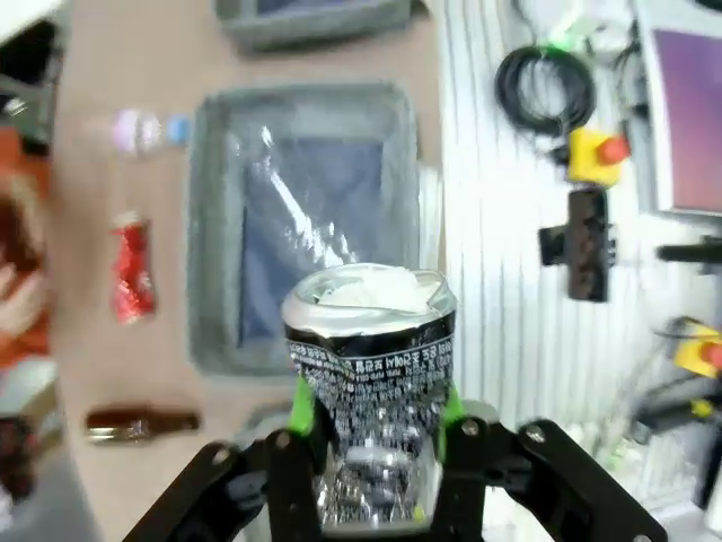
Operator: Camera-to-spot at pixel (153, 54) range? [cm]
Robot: 47.2
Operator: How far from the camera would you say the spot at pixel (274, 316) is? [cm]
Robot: 46.3
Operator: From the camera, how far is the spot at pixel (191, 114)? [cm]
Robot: 46.9
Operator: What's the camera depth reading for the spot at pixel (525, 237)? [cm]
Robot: 57.8
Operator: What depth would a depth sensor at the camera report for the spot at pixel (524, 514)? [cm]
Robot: 57.8
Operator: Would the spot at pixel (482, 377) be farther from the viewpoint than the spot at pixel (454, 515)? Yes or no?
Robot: yes
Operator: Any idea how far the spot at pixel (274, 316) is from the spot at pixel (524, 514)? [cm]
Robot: 53.4
